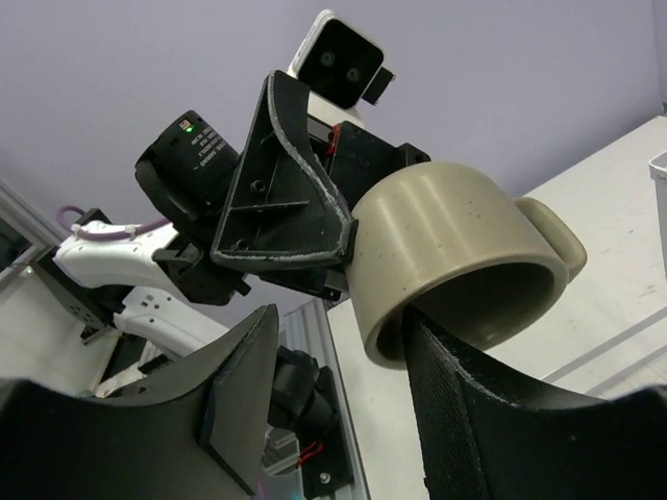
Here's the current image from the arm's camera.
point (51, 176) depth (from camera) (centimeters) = 63
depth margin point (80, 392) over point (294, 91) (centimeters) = 197
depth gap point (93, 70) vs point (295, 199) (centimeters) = 40
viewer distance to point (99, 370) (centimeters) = 238
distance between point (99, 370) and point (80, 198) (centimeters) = 213
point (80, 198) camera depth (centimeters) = 65
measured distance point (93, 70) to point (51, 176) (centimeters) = 18
